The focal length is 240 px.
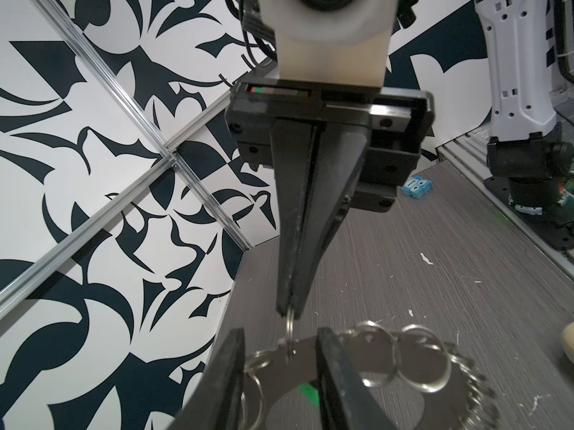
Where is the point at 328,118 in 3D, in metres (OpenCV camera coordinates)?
(0.019, -0.041, 0.108)

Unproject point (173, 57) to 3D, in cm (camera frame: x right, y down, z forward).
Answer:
(-31.8, -41.3, 64.6)

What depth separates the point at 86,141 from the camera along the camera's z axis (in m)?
0.579

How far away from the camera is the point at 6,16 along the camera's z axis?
513 mm

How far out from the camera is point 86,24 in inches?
24.49

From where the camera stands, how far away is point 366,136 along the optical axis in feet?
0.344

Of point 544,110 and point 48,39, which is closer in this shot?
point 544,110

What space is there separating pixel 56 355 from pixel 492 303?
719mm

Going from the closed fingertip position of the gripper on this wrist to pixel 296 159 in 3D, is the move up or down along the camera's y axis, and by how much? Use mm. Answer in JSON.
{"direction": "up", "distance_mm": 71}

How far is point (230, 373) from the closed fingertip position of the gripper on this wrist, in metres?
0.027

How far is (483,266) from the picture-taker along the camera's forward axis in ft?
1.374

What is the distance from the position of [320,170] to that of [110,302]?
1.978 ft

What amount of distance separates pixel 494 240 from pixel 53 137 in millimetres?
920

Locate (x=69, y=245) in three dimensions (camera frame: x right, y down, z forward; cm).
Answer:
(-42.6, 5.6, 45.7)

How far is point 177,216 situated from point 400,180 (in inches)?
29.15

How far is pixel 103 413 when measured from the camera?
0.445 metres

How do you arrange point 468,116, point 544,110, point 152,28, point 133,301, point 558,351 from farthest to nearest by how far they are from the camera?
1. point 468,116
2. point 152,28
3. point 133,301
4. point 544,110
5. point 558,351

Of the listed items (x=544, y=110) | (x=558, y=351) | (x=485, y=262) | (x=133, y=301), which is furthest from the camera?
(x=133, y=301)

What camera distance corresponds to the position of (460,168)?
60.3 centimetres

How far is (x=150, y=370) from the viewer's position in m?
0.535

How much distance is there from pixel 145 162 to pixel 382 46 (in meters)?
0.790

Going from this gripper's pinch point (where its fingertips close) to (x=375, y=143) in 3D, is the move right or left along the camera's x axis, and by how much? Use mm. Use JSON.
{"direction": "right", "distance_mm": 51}

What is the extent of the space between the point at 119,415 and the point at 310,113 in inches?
24.79

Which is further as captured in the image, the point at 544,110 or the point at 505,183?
the point at 505,183

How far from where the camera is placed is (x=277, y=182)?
10.5 cm

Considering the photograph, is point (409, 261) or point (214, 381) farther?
point (409, 261)

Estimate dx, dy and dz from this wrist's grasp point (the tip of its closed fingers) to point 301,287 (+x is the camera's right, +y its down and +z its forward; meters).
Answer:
(0.010, -0.020, 0.002)
